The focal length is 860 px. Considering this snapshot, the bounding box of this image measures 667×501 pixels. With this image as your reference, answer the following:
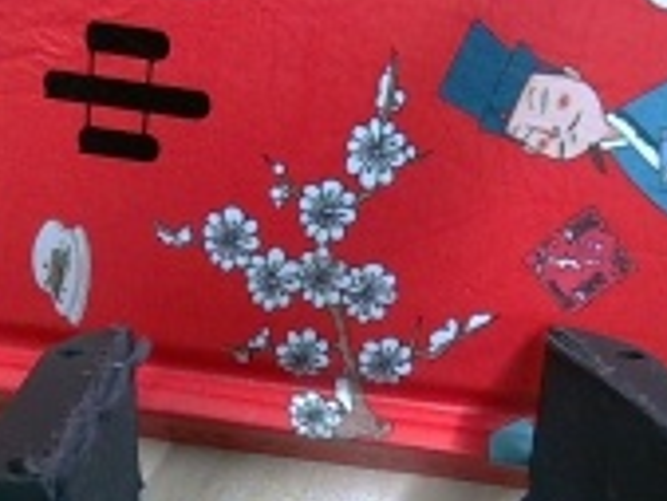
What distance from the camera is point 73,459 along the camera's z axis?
6.6 centimetres

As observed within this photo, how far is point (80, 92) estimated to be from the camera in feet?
0.283

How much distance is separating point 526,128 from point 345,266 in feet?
0.075

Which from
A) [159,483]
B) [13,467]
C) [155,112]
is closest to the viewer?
[13,467]

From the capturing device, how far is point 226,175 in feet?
0.292

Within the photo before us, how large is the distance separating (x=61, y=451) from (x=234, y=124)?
0.038 metres

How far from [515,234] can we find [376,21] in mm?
26

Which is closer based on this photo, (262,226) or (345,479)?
(262,226)

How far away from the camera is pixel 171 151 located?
0.289 feet

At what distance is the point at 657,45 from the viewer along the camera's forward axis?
8.6cm

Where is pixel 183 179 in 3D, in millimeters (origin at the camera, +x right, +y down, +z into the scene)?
(-16, -7, 89)

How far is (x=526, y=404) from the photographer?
0.327 ft

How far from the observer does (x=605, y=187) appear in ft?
0.298

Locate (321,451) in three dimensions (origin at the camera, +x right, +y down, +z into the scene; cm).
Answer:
(-0.2, 2.5, 10.7)

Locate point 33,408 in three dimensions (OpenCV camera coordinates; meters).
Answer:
(-0.026, 0.014, 0.072)

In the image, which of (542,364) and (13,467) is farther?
(542,364)

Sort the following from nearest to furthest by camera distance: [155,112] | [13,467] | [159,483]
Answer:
[13,467], [155,112], [159,483]

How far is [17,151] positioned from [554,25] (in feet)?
0.179

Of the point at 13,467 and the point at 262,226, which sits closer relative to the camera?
the point at 13,467

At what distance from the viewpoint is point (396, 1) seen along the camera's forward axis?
3.30 inches

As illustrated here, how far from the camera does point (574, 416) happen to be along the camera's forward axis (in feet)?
0.284
